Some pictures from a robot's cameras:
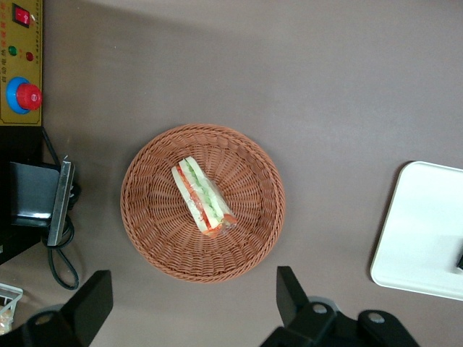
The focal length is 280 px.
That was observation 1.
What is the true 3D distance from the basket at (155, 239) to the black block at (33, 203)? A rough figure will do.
0.22 m.
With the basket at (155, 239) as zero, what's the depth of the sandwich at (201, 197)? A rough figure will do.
-0.09 m.
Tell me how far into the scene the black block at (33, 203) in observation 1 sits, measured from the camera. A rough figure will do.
0.48 m.
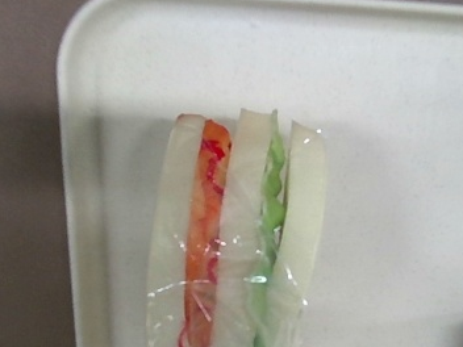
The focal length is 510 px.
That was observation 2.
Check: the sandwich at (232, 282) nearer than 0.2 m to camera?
Yes.
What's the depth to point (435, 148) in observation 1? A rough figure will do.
0.54 m.
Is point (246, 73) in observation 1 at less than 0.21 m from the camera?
No.
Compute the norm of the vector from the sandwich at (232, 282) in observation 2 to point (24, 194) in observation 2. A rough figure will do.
0.13 m.
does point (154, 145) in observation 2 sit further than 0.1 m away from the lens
Yes.
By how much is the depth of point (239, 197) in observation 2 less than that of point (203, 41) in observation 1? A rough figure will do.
0.35 m.
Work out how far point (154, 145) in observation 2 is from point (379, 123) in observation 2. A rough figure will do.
0.10 m.
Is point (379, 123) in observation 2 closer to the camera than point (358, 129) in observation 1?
Yes.
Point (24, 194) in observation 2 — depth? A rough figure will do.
0.23 m.
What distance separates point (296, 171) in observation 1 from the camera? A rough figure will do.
0.55 m.
